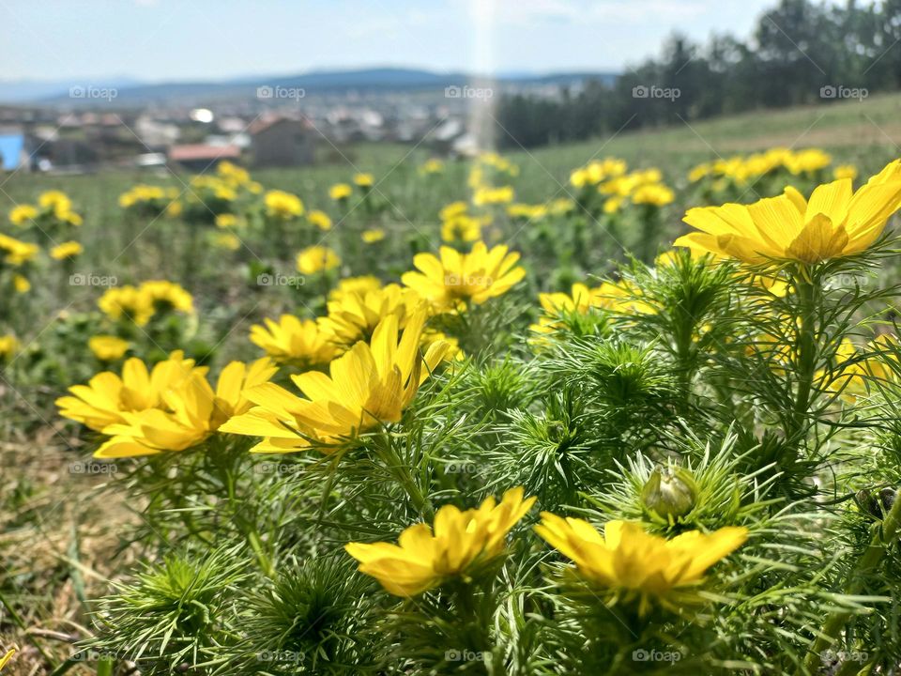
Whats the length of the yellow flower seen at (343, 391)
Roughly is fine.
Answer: approximately 61 mm
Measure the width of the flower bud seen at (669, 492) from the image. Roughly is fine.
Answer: approximately 14 mm
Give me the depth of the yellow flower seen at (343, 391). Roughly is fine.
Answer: approximately 264 mm
